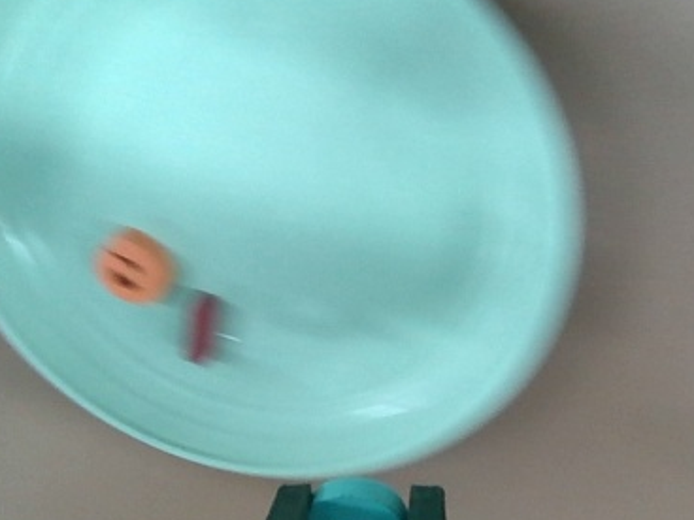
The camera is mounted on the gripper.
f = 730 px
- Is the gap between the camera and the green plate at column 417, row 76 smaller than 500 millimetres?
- Yes.
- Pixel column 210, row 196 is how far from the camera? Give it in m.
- ~0.245 metres.
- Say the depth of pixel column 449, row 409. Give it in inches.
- ~9.8 inches.
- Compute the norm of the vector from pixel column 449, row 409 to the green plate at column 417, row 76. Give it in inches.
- ~4.4 inches.
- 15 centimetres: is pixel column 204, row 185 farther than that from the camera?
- Yes.
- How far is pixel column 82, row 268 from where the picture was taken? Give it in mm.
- ~262 millimetres.
